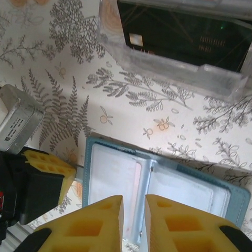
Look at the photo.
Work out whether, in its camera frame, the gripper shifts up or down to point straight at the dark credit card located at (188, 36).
Up

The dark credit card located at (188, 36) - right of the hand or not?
Yes

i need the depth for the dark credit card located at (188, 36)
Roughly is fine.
Approx. 5 in

